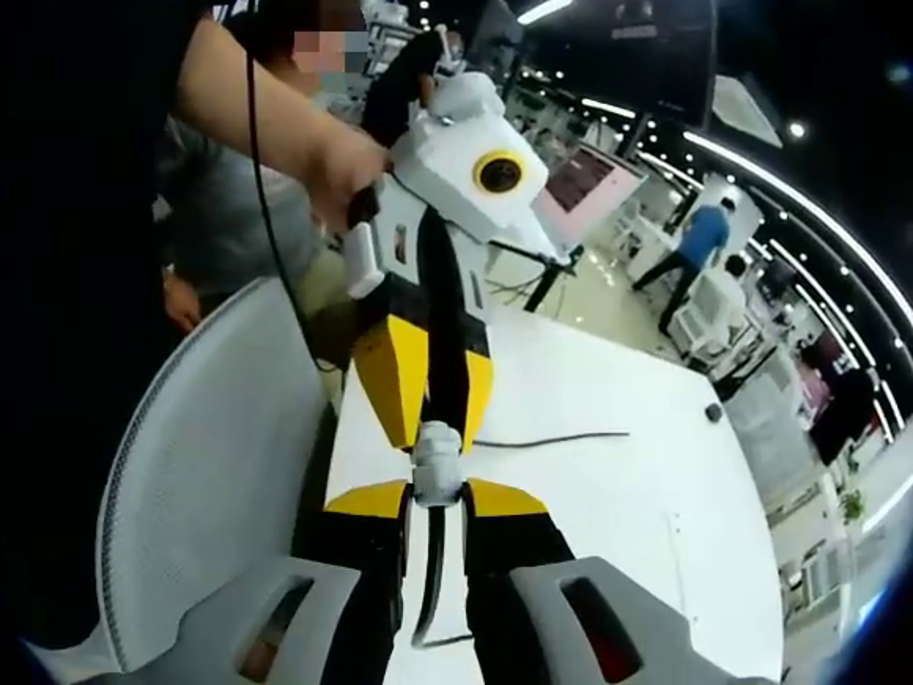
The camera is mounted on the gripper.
The white gland is approximately 17 mm in width.
From the viewpoint of this photo, the white gland is 113 mm away.
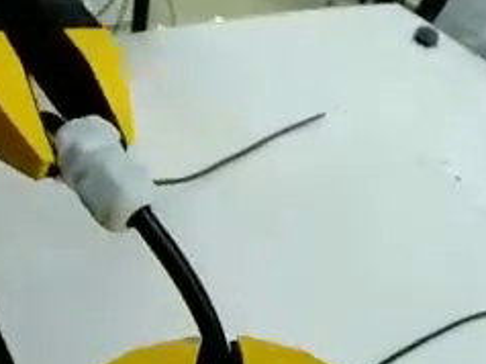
The gland is approximately 18 mm in width.
From the viewpoint of this photo, the gland is 110 mm away.
